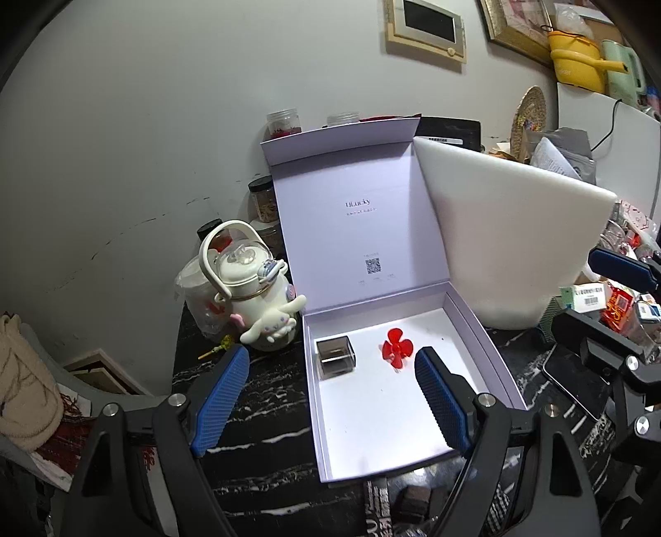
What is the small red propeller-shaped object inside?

It is inside the open lilac box.

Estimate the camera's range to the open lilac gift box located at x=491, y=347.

Somewhere near 25 centimeters.

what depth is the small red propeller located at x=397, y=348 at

The small red propeller located at x=397, y=348 sits about 31 centimeters away.

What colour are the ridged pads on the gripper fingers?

The ridged pads are blue.

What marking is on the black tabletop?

White marble-like veins

